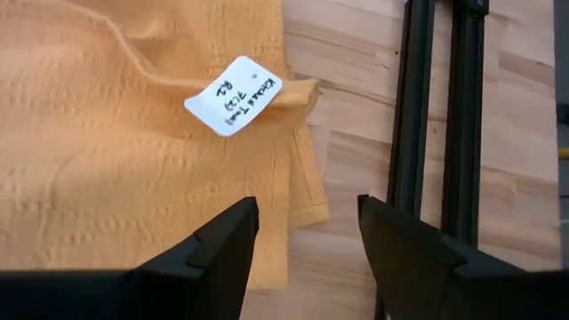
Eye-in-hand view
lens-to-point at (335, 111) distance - 25.4 centimetres
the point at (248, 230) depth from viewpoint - 8.5 centimetres
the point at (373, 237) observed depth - 9.0 centimetres
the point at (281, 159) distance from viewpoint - 22.3 centimetres
